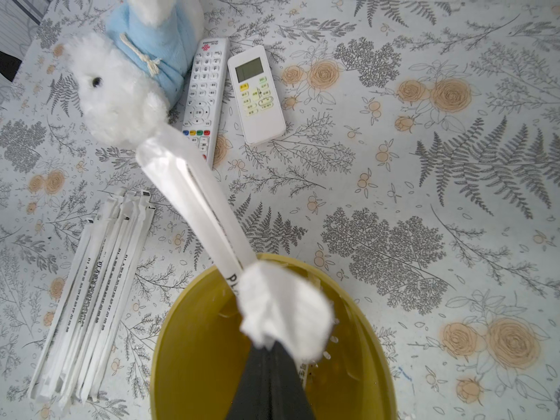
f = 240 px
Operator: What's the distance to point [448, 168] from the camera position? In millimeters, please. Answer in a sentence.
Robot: I'd say 258 mm.
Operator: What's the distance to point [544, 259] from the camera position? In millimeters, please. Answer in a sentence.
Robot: I'd say 228 mm.
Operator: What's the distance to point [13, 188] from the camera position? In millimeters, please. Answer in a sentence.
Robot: I'd say 377 mm.
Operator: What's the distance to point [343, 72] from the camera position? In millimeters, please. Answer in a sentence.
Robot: I'd say 303 mm.
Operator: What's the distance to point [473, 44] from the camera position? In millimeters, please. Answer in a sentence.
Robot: I'd say 279 mm.
